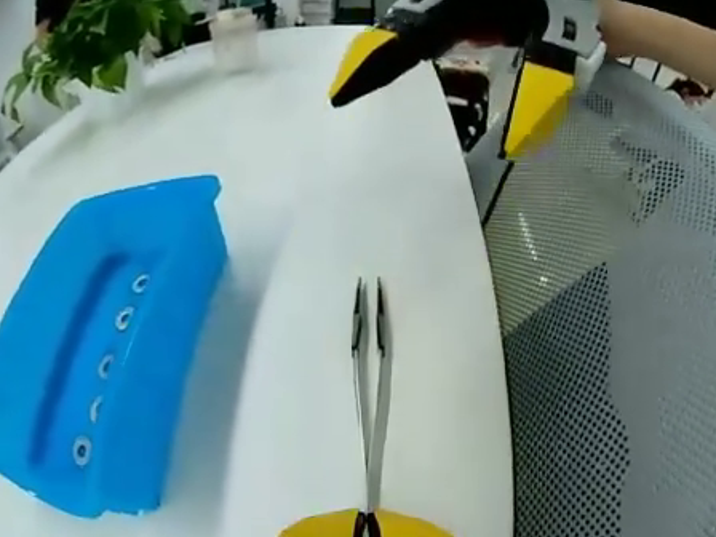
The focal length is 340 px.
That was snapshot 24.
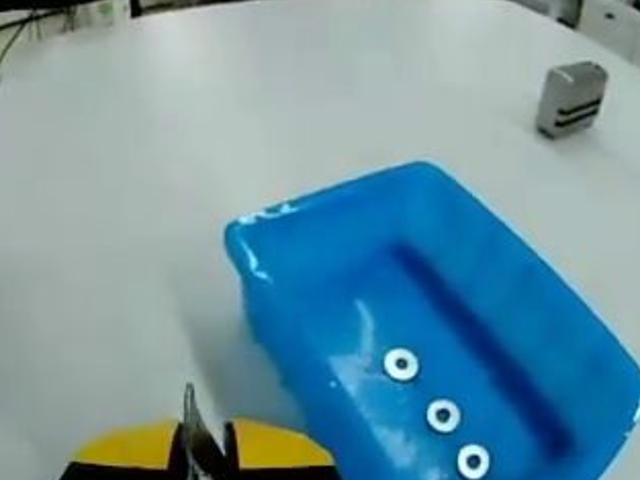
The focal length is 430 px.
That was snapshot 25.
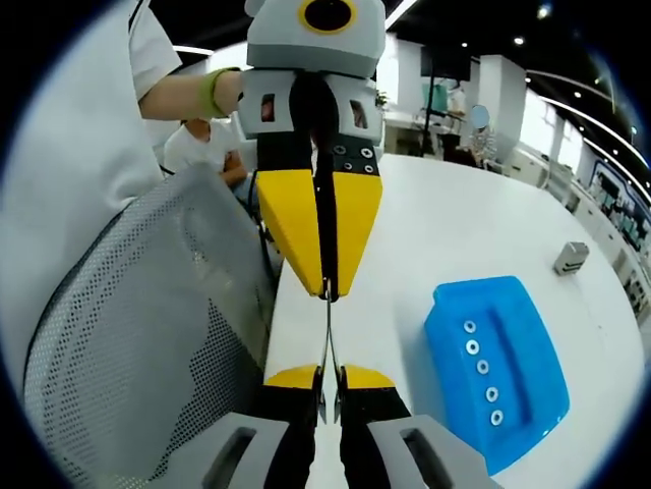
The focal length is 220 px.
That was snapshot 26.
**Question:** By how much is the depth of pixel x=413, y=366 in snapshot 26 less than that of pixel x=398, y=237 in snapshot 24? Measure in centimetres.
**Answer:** 4 centimetres

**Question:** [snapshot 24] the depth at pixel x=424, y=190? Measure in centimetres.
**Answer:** ~25 centimetres

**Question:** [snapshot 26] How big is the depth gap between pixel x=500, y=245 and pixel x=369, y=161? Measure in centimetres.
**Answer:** ~20 centimetres

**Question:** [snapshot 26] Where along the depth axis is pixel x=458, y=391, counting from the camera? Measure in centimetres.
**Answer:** ~12 centimetres

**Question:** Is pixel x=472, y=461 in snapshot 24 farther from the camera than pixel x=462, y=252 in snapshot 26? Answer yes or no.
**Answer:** No

